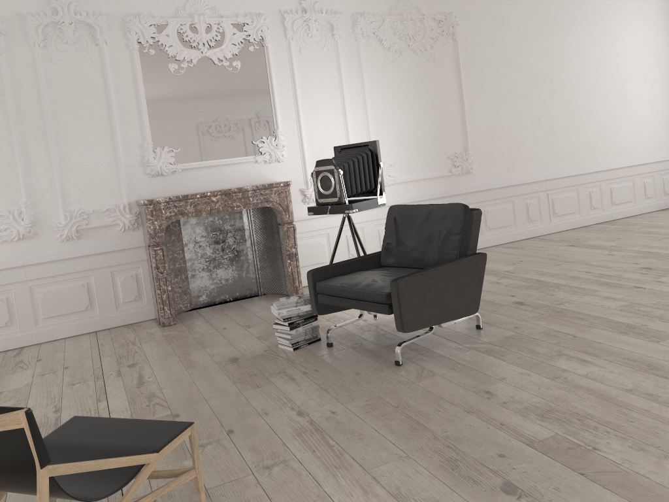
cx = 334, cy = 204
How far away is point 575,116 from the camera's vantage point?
8.36 meters

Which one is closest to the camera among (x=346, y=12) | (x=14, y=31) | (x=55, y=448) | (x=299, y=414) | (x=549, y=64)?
(x=55, y=448)

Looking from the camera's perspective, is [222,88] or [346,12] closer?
[222,88]

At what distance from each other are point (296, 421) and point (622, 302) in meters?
2.89

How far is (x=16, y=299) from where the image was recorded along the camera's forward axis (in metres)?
5.45

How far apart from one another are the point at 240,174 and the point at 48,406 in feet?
10.3

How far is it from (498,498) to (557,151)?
677 cm

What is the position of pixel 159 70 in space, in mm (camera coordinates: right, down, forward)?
(-1813, -1389, 5969)

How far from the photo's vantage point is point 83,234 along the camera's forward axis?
224 inches

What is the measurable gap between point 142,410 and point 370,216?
3931mm

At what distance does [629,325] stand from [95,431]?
3437 mm

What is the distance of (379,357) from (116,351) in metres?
2.38

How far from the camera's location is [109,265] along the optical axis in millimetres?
5775

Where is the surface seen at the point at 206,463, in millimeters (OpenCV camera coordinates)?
(-624, 1256, 2808)

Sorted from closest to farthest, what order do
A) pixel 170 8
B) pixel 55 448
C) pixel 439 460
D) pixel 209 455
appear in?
pixel 55 448, pixel 439 460, pixel 209 455, pixel 170 8

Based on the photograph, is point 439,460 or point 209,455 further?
point 209,455

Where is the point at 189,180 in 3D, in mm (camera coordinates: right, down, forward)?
(-1531, -261, 6111)

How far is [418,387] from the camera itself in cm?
340

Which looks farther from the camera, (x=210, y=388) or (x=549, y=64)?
(x=549, y=64)

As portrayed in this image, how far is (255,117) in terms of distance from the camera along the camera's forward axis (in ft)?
21.0

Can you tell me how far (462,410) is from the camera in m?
3.03

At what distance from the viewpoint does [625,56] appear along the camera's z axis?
8759 mm

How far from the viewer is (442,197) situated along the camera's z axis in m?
7.38
